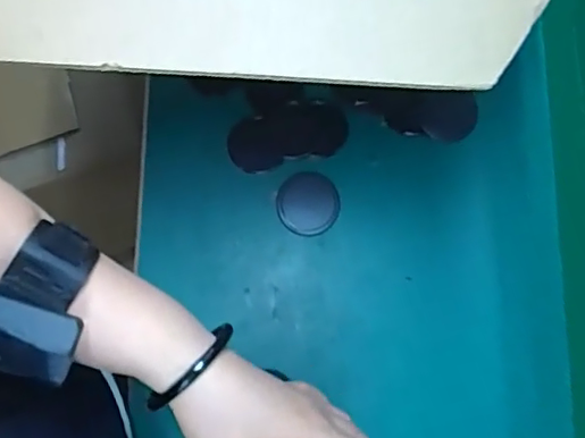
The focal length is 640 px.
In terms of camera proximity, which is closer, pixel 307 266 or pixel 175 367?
pixel 175 367

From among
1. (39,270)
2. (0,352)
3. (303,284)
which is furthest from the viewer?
(303,284)

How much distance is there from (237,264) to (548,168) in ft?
0.896

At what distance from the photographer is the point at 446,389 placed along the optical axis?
1.723ft

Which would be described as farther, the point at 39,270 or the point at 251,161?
the point at 251,161

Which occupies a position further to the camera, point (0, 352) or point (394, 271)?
point (394, 271)

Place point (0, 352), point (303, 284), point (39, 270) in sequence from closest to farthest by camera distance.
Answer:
point (0, 352) → point (39, 270) → point (303, 284)

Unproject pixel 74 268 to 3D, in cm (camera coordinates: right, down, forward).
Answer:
(-10.8, 2.5, 31.3)

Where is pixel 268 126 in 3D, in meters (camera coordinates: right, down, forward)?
(-0.020, -0.078, 0.539)

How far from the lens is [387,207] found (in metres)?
0.542

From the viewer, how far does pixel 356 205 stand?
0.541 m

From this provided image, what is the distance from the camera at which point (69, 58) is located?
326 mm

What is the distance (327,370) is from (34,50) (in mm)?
327

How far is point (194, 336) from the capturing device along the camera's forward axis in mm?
338

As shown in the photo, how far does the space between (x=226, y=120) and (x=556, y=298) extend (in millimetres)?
310

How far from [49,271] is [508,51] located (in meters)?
0.259

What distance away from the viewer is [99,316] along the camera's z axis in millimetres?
318

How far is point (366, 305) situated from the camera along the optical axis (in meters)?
0.524

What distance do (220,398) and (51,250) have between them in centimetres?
11.5

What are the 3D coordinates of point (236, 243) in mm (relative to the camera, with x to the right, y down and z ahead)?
(-46, 20, 525)

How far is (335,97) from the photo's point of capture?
0.546 m

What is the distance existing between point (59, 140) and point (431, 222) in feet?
2.606

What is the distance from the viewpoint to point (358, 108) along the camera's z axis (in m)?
0.550
